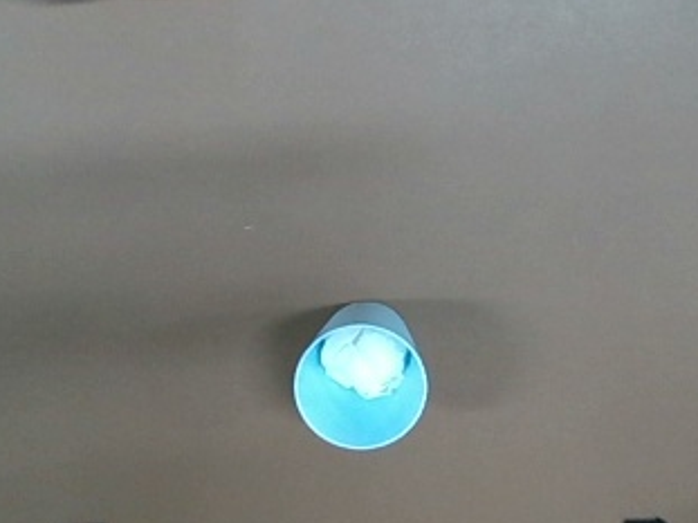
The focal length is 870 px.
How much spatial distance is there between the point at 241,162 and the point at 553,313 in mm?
225

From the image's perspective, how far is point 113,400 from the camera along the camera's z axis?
0.603m

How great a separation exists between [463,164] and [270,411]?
0.691 ft

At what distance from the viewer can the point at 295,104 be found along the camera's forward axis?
21.47 inches

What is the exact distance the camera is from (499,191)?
1.803ft

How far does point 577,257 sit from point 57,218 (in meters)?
0.337

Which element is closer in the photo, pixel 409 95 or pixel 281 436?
pixel 409 95

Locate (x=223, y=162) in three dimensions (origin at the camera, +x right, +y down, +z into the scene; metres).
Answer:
(-0.079, -0.063, 0.558)

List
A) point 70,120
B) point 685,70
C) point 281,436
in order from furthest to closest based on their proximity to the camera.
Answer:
1. point 281,436
2. point 70,120
3. point 685,70

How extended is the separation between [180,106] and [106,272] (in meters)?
0.120

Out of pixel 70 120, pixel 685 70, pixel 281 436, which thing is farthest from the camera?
pixel 281 436

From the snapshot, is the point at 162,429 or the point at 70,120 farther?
the point at 162,429

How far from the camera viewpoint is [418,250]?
1.846ft

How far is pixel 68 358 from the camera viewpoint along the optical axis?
597 millimetres

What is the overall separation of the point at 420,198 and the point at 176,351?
0.191 meters

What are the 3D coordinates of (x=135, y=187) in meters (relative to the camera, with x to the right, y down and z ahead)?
(-0.135, -0.048, 0.566)

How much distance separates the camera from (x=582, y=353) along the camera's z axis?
572 mm

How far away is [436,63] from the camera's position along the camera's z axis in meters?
0.533

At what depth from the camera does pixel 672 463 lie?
23.10 inches

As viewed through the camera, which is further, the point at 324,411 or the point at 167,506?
the point at 167,506

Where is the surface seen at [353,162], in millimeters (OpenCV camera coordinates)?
(3, -63, 552)

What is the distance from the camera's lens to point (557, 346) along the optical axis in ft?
1.877

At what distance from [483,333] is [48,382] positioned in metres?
0.292
